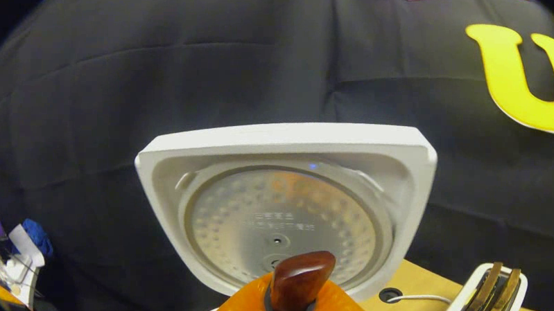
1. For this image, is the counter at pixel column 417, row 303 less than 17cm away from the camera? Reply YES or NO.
NO
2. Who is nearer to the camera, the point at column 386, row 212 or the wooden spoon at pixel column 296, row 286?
wooden spoon at pixel column 296, row 286
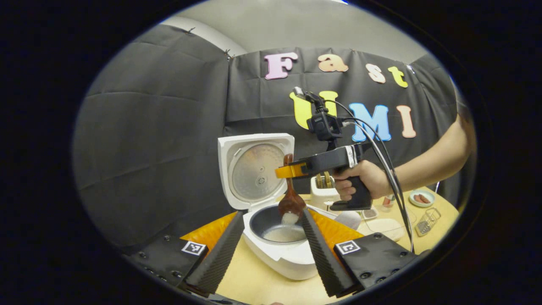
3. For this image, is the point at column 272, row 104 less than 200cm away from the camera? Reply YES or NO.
YES
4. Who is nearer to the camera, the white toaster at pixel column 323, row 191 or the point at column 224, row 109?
white toaster at pixel column 323, row 191
